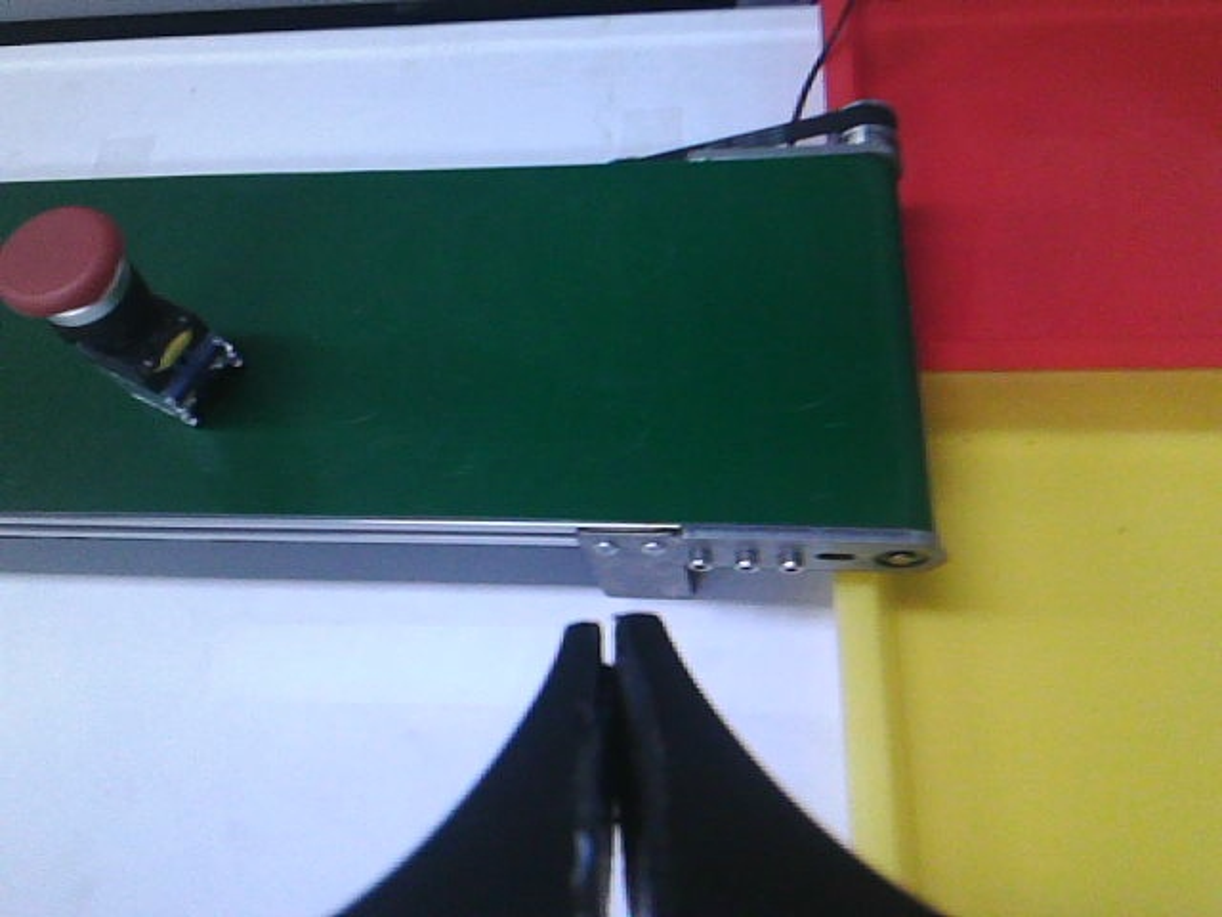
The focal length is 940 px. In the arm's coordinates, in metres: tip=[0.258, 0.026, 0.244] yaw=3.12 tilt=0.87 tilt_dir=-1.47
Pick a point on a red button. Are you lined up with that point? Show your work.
Red button: pixel (62, 258)
Where the gripper would land, going straight down: (728, 858)
Offset right in the image ≈ -0.165 m
Offset up in the image ≈ 0.145 m
Image right, in the arm's axes = (cos(yaw), sin(yaw)) = (cos(3.12), sin(3.12)) = (-1.000, 0.022)
Image up, in the arm's axes = (-sin(yaw), cos(yaw)) = (-0.022, -1.000)
Move = offset right × image right + offset up × image up = -0.165 × (-1.000, 0.022) + 0.145 × (-0.022, -1.000) = (0.162, -0.149) m
Goal = tip + move = (0.258, 0.026) + (0.162, -0.149) = (0.420, -0.123) m
Distance to move = √(0.162² + (-0.149)²) = 0.220 m
Lined up (within 0.02 m)? 0.220 ≥ 0.02, so no
